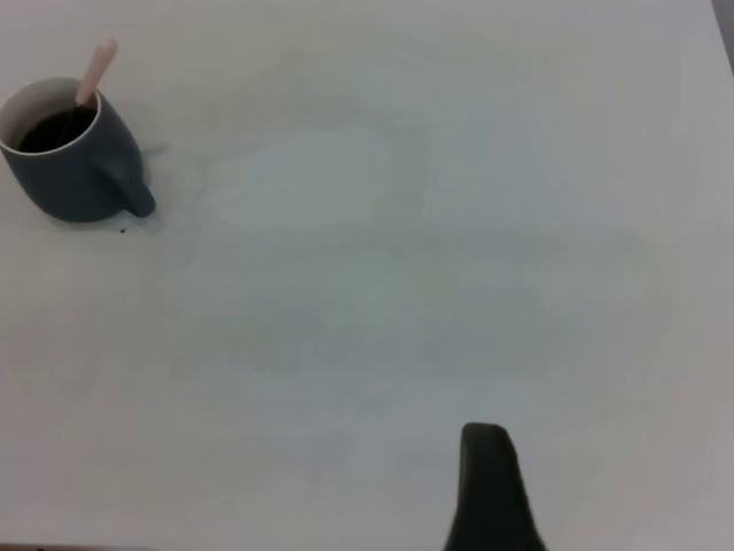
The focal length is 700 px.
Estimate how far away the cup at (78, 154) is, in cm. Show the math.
Real span ≈ 8.1 cm
Endpoints: (21, 185), (127, 129)
Span in pixels = √((127 − 21)² + (185 − 129)²) = 120 px
Distance from the camera = focal length × real span / span in pixels = 700 × 8.1 / 120 = 47.2 cm
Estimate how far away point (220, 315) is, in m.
0.48
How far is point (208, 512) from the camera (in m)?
0.41
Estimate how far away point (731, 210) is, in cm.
50.9
